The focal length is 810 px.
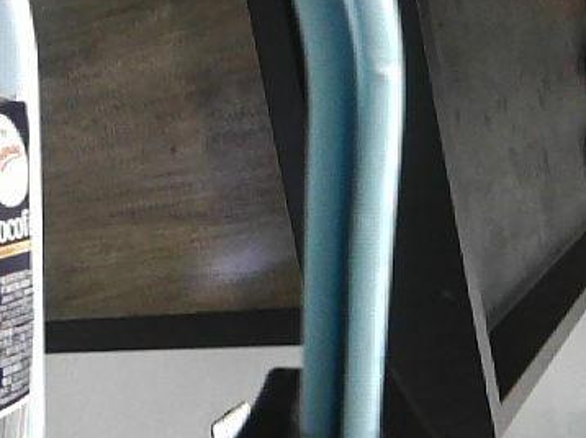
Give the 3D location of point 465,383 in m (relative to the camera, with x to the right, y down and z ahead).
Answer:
(0.144, 0.137, 0.673)

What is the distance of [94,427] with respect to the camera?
4.395ft

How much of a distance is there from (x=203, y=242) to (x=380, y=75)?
0.76 meters

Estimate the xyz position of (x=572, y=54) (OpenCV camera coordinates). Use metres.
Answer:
(0.461, -0.272, 1.329)

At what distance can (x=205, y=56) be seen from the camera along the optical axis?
813 mm

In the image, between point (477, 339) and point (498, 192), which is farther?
point (498, 192)

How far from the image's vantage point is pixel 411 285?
68.5 centimetres

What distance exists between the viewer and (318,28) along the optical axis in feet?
0.28

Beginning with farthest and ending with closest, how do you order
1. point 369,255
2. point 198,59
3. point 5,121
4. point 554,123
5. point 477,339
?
1. point 554,123
2. point 198,59
3. point 477,339
4. point 5,121
5. point 369,255

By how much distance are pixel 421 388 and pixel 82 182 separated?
443 mm

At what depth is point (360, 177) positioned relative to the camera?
0.279 feet

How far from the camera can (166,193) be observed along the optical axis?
0.84m

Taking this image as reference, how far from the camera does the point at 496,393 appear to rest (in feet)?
2.23

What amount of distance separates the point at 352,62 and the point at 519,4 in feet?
3.61

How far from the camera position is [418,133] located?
2.190 feet

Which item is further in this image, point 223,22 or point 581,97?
point 581,97

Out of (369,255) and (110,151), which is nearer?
(369,255)

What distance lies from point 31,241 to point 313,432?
0.557 ft

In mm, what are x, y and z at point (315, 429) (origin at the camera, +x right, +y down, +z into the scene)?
(2, 22, 87)

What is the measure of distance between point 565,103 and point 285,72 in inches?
26.74

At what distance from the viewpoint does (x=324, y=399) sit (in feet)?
0.29

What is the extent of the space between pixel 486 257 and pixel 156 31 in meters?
0.42

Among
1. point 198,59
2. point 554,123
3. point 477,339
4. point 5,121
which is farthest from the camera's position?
point 554,123
